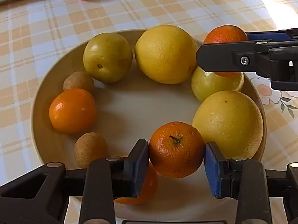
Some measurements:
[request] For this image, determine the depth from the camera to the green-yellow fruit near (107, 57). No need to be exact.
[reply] Approx. 0.22 metres
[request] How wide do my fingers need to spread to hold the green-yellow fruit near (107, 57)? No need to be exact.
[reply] Approx. 0.04 metres
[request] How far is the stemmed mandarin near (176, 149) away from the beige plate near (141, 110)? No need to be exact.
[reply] Approx. 0.11 metres
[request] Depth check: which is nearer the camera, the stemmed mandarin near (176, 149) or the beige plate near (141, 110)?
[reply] The stemmed mandarin
